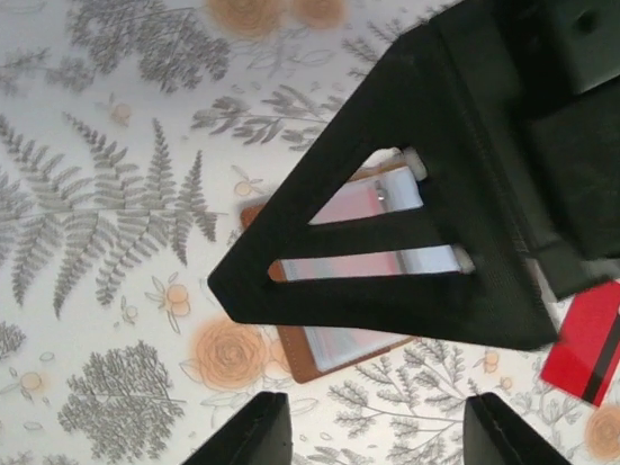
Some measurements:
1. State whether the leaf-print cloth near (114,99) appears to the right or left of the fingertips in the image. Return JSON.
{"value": "left"}
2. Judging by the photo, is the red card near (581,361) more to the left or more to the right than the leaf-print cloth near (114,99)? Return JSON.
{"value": "right"}
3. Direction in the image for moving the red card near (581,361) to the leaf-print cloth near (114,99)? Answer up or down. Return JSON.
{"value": "up"}
